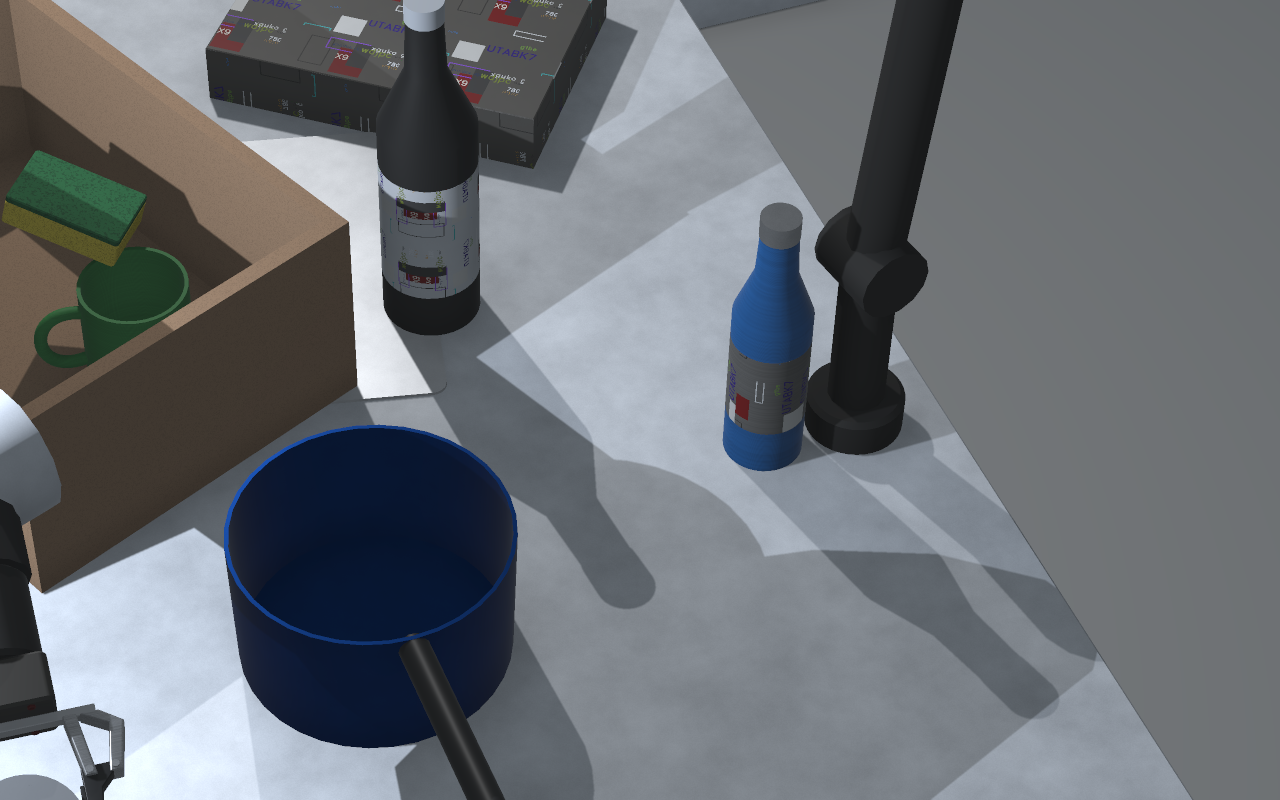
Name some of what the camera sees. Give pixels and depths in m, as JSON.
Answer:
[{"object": "bottle", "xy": [428, 185], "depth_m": 2.276}]

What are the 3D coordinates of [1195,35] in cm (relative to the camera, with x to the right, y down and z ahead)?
(72.2, -47.4, 400.4)

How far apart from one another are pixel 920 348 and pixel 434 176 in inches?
55.42

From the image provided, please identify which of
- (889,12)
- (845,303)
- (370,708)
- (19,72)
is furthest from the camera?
(889,12)

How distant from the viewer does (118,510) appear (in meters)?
2.21

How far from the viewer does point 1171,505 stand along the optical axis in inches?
135.03

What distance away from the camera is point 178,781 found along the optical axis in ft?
6.85

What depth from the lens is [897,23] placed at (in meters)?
2.06

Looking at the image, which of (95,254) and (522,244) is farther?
(522,244)

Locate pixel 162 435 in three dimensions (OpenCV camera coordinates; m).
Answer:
(-0.341, 0.025, 2.200)

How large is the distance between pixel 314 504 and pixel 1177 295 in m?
1.72

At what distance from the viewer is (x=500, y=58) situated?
8.337 feet

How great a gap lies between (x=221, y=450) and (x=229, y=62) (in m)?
0.42

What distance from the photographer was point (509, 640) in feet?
7.04

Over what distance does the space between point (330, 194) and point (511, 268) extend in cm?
16.9

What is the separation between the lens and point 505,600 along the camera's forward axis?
6.874 feet

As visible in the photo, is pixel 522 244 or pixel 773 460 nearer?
pixel 773 460

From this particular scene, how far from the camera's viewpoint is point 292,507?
7.179ft
